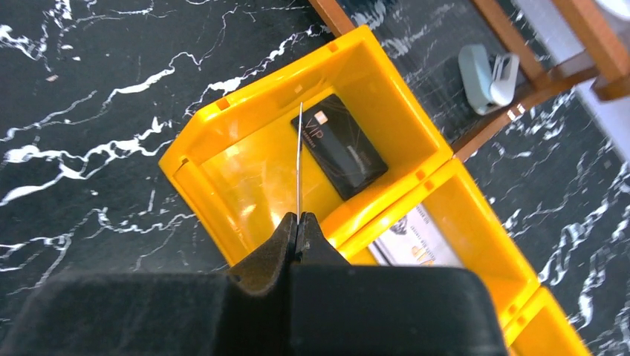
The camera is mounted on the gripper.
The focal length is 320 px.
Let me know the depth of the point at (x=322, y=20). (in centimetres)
32.0 centimetres

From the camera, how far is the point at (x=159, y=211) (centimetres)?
25.7 centimetres

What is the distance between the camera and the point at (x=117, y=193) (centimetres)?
25.1 centimetres

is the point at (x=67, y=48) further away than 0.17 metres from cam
yes

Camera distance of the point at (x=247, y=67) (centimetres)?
29.3 centimetres

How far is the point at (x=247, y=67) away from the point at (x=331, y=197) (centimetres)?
14.2 centimetres

